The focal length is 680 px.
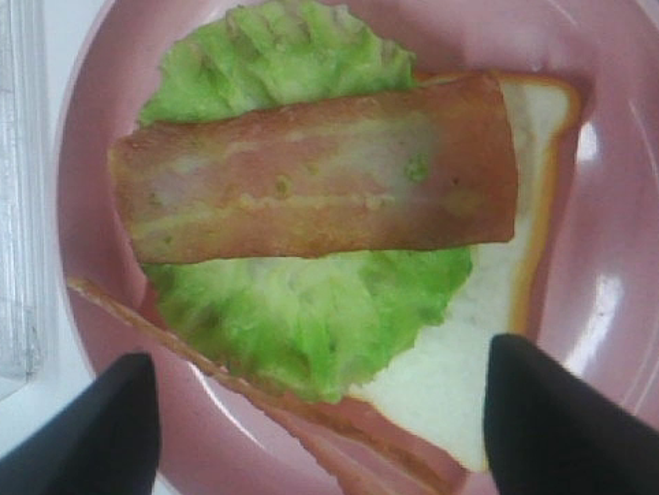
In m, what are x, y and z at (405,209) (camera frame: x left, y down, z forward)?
(-0.020, -0.010, 0.180)

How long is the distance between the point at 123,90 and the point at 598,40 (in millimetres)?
145

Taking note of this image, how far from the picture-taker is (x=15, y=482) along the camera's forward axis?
78 millimetres

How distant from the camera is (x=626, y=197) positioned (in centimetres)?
17.5

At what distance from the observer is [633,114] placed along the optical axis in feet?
0.55

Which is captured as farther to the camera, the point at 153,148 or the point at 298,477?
the point at 298,477

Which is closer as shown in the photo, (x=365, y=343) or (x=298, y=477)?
(x=365, y=343)

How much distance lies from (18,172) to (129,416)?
210 mm

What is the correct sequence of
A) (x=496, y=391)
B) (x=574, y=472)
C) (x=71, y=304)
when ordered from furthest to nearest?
1. (x=71, y=304)
2. (x=496, y=391)
3. (x=574, y=472)

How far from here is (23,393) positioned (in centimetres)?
30.6

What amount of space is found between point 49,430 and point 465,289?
11.9cm

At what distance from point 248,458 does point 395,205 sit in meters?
0.11

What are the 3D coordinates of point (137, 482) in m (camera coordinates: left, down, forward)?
(0.030, 0.036, 0.108)

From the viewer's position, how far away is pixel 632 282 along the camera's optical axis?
7.02 inches

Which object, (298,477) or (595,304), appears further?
(298,477)

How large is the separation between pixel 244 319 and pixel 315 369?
0.092ft

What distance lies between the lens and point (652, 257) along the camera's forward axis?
0.564 feet

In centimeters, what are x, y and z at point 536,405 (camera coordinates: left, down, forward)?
(-2.9, 2.2, 9.7)

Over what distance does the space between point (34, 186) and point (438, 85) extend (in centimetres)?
18.4

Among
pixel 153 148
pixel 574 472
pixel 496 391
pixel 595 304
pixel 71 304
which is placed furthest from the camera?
pixel 71 304

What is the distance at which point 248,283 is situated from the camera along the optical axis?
21.1 centimetres

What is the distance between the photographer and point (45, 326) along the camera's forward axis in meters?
0.29

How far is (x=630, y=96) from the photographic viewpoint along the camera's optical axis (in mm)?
166
